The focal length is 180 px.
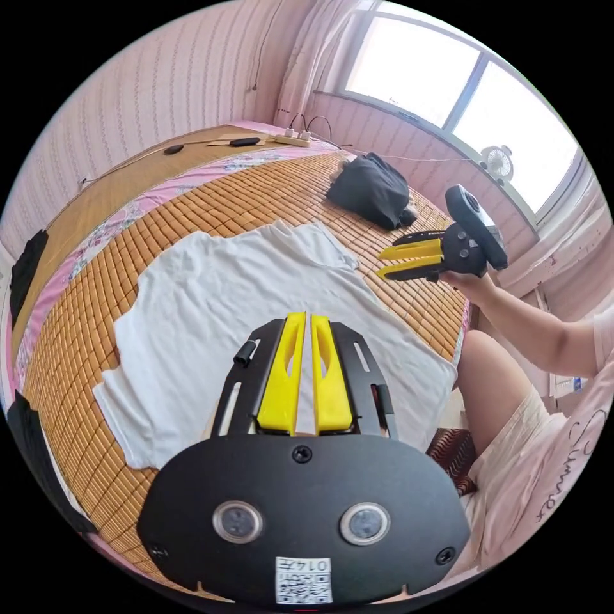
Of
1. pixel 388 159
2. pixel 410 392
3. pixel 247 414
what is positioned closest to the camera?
pixel 247 414

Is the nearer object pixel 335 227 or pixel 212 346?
pixel 212 346

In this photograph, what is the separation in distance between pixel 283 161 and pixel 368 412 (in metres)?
0.92

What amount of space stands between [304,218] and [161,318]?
42.6 centimetres

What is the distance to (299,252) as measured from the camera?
1.273 ft

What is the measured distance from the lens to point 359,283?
376 mm

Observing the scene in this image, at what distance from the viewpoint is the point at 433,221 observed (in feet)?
2.20

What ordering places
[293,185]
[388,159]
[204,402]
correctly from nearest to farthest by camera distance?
[204,402] < [293,185] < [388,159]

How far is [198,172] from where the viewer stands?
0.50 meters

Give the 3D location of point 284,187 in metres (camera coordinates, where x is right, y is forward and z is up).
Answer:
(-0.080, 0.523, 0.425)

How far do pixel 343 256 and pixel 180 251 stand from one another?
0.37 meters

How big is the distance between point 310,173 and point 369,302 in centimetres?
61.2

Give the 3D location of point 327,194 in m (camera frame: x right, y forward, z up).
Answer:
(0.063, 0.514, 0.389)

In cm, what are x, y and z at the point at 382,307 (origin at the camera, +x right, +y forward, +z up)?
(15.5, 36.0, 1.1)

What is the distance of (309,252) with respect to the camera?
39.4 centimetres

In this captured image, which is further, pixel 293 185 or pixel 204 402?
pixel 293 185

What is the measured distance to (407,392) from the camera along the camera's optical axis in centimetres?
29.7

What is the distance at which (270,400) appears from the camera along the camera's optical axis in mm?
68

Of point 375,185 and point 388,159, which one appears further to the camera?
point 388,159

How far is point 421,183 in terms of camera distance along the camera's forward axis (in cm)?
113.1

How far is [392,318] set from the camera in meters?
0.35

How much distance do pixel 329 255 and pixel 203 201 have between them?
1.338 ft

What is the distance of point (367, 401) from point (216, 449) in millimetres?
59
